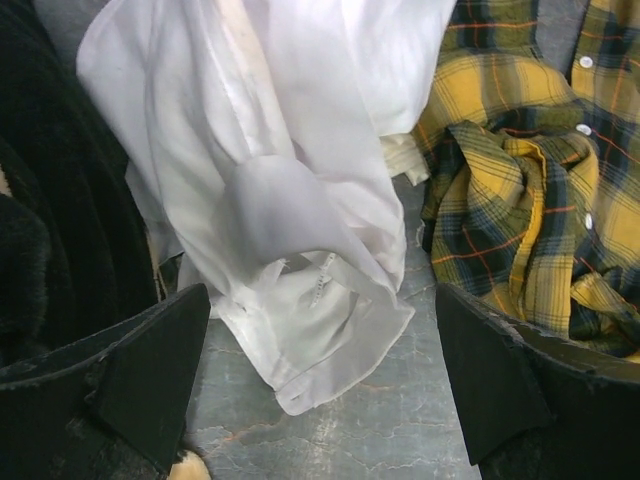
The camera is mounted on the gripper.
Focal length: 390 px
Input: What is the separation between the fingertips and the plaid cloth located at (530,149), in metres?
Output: Roughly 0.212m
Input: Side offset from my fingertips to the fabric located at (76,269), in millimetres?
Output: 112mm to the left
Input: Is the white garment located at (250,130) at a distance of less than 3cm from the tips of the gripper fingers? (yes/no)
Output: No
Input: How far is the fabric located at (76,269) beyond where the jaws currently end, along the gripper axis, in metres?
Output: Roughly 0.023m
